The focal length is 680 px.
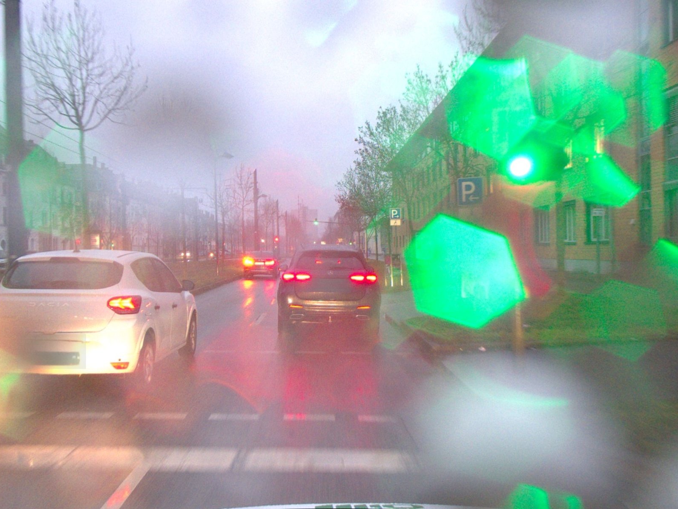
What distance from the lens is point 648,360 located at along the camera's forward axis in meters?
8.90

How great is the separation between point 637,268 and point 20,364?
24.0m

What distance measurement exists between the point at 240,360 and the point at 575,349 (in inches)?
195

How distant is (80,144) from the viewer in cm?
1689

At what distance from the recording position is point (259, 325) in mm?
11316

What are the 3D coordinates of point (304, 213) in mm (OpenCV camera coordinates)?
(-590, -653, 11472)

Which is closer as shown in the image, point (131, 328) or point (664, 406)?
point (664, 406)

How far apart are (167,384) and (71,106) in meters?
12.6

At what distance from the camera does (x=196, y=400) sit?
6.93 m

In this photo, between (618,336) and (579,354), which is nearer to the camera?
(579,354)

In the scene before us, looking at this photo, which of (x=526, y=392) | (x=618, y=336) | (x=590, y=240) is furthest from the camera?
(x=590, y=240)

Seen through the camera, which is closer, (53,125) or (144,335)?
(144,335)

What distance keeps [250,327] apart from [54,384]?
517 centimetres

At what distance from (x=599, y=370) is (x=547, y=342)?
2.09m

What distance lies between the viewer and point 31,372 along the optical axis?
623 centimetres

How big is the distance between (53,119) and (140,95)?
7.38 feet

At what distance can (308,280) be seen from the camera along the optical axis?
37.7 feet

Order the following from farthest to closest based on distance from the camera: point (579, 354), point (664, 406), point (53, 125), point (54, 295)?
1. point (53, 125)
2. point (579, 354)
3. point (54, 295)
4. point (664, 406)

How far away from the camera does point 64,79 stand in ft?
53.9

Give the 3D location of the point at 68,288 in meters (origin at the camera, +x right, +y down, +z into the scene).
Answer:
(-2.52, 0.30, 6.36)

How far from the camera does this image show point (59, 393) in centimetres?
619

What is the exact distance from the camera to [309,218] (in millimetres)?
11542

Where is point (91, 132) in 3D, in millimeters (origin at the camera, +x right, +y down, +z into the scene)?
(-6187, -2897, 17069)
